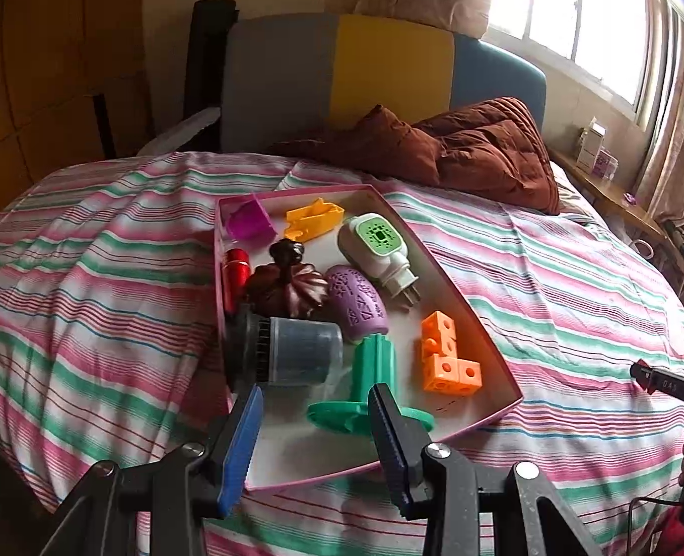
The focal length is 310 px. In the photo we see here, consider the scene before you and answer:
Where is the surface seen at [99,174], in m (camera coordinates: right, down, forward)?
(-0.486, -0.230, 0.466)

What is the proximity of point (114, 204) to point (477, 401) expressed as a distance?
528 mm

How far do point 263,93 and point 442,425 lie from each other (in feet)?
3.428

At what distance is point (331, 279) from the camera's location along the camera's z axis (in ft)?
0.805

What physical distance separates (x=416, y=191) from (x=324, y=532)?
0.436 metres

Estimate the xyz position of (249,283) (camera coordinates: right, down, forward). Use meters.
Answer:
(-0.068, 0.003, 0.223)

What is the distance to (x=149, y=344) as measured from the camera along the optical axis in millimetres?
208

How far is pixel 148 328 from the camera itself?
0.222 m

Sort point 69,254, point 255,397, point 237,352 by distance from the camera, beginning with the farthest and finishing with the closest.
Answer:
point 69,254, point 237,352, point 255,397

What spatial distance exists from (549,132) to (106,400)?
164.1 centimetres

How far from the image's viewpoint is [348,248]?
26.4 cm

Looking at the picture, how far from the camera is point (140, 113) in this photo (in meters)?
1.035

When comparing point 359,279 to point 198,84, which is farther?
point 198,84

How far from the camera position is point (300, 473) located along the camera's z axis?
157 millimetres

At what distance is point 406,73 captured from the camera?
812 millimetres

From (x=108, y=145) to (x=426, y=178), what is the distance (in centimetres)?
117.8

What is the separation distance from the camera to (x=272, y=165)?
0.462 m

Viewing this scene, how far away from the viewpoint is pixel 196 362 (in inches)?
7.79

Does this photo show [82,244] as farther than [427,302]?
Yes

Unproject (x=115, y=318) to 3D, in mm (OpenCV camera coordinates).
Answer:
(-207, 33, 227)

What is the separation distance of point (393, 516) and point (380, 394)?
109 millimetres

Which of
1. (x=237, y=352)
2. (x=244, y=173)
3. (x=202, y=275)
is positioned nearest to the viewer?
(x=237, y=352)

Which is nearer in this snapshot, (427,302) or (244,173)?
(427,302)
